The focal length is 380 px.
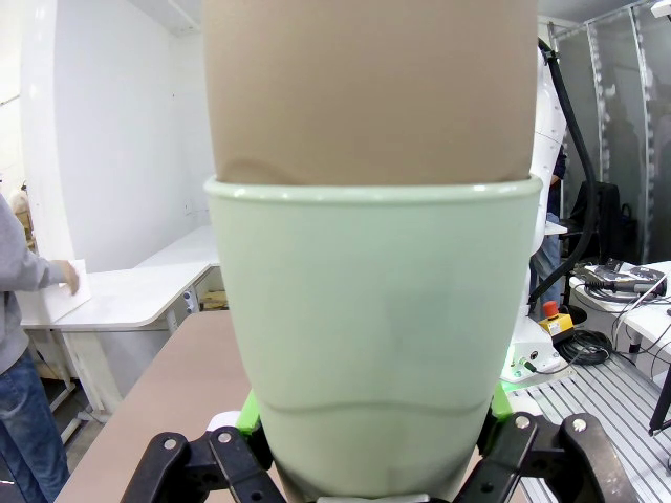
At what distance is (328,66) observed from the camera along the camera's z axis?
0.186ft

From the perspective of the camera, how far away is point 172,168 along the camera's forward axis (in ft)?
9.69

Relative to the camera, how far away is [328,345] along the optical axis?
0.234ft

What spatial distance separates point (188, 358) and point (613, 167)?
3604 millimetres

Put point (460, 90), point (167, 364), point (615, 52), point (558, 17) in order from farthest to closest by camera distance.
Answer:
point (558, 17), point (615, 52), point (167, 364), point (460, 90)

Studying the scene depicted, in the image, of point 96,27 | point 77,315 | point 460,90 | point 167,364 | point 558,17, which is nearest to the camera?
point 460,90

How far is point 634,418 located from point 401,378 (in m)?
0.81

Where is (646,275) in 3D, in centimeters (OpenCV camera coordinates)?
(94.8, 4.6, 88.9)

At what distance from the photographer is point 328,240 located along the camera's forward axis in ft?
0.21

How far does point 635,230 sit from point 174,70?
4.33 m

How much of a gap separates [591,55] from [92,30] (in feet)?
13.39

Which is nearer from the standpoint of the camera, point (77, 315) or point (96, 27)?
point (77, 315)

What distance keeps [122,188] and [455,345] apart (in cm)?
252.5

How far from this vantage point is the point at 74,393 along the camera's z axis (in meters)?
2.08

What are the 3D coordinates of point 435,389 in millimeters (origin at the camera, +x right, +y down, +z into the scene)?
(21, 27, 75)

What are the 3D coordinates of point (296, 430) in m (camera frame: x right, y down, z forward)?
(-0.010, 0.040, 0.084)

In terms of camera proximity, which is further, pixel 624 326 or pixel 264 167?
pixel 624 326

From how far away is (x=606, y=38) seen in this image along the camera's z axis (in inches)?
94.88

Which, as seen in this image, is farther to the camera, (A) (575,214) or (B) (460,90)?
(A) (575,214)

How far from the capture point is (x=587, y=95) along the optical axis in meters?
2.89

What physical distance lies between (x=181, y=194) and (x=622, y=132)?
3.96 meters

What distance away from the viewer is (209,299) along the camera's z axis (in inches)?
132.72

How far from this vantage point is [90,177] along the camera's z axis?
1769 mm
